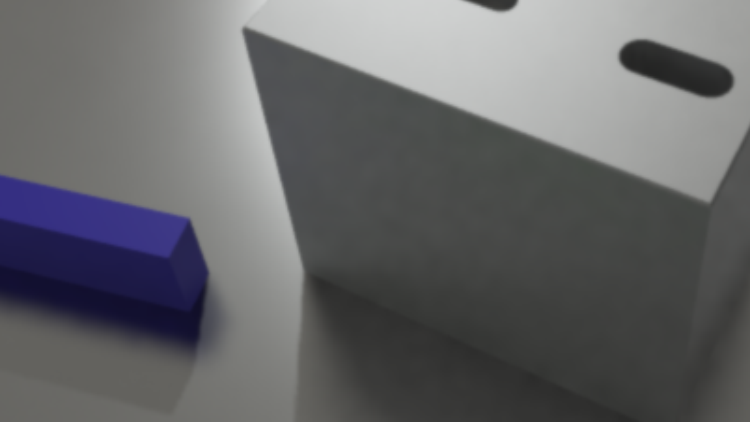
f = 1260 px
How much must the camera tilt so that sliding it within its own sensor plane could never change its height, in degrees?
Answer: 37°
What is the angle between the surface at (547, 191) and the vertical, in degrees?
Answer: 0°
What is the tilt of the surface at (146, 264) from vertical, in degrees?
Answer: 0°
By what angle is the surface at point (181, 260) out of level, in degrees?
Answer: 90°
